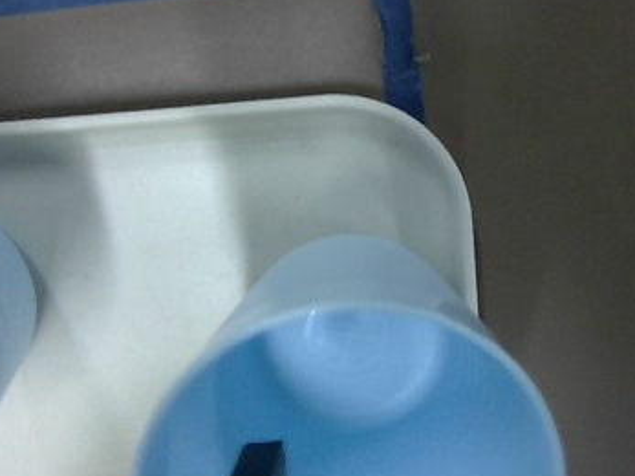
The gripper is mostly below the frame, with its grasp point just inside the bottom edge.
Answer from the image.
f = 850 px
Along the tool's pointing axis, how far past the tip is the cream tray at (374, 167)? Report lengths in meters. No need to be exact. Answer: 0.06 meters.
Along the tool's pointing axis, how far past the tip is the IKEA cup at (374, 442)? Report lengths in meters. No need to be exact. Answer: 0.06 meters.
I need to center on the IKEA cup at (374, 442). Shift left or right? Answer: Left.
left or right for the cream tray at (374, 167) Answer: Left.
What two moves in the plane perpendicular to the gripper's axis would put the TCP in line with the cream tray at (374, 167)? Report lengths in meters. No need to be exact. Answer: Left by 0.02 meters, up by 0.05 meters.
